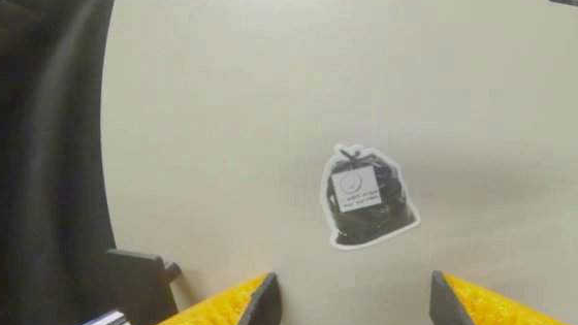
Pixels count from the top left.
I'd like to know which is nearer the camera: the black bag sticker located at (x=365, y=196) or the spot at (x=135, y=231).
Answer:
The black bag sticker located at (x=365, y=196) is closest.
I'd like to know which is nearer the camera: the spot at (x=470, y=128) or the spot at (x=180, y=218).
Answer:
The spot at (x=470, y=128) is closest.
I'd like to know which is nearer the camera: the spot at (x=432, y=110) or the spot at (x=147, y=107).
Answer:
The spot at (x=432, y=110) is closest.
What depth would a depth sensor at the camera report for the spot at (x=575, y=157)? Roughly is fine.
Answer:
The camera is 5 inches from the spot at (x=575, y=157).
